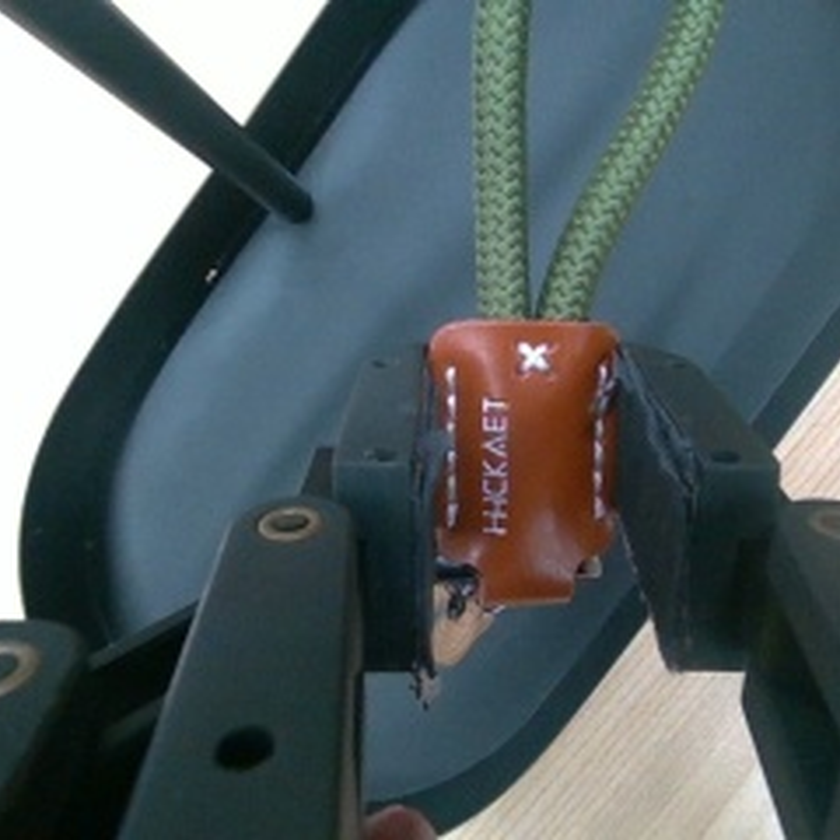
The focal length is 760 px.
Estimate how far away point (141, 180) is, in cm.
22.5
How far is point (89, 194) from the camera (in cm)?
22.6
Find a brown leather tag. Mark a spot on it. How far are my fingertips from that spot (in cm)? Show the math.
Where the fingertips would meet: pixel (509, 387), depth ≈ 10.8 cm
Brown leather tag: pixel (523, 372), depth ≈ 9.9 cm
Ahead = object depth - fingertip depth = 9.9 - 10.8 = -0.9 cm
Right of the fingertips ≈ 0.1 cm
Down from the fingertips ≈ -0.2 cm
Total distance = sqrt(ahead^2 + right^2 + down^2) = sqrt((-0.9)^2 + 0.1^2 + (-0.2)^2) = 0.9 cm
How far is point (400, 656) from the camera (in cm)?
8.3
